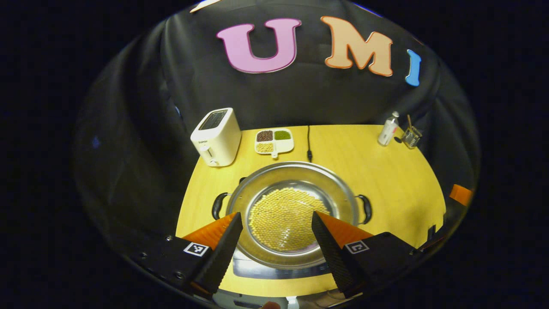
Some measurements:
Say whether the spot at pixel (173, 136) is located less than 20cm from the camera that shot this. Return a boolean.
False
Is the gap between the camera and the worktop seen at (386, 180) smaller than 20cm? Return a boolean.
False
Work out whether the spot at pixel (254, 198) or the spot at pixel (273, 146) is the more distant one.
The spot at pixel (273, 146)
What's the range from the camera to the spot at pixel (377, 92), in cm?
Approximately 46.3cm
From the camera, how far is the spot at pixel (208, 119), in cm?
Approximately 47.8cm
